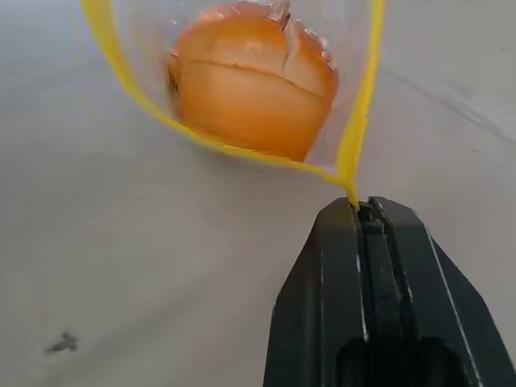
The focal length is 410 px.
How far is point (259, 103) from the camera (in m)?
0.14
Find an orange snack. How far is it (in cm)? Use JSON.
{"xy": [251, 78], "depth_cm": 13.2}
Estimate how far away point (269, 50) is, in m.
0.13
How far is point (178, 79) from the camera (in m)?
0.15
